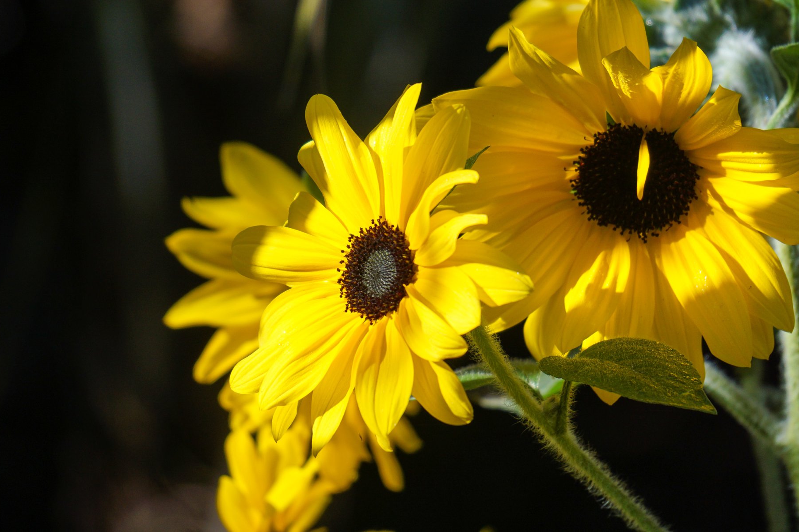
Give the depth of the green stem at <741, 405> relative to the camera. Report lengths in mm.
Estimated at 317 millimeters.
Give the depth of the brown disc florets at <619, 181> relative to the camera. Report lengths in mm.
Estimated at 303 millimeters.
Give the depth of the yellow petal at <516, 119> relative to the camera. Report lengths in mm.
Estimated at 281 millimeters.
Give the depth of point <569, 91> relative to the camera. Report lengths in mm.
Estimated at 277 millimeters.
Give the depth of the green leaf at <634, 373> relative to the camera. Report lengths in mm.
Estimated at 245 millimeters.
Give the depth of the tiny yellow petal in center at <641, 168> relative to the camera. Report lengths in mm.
Estimated at 266 millimeters.
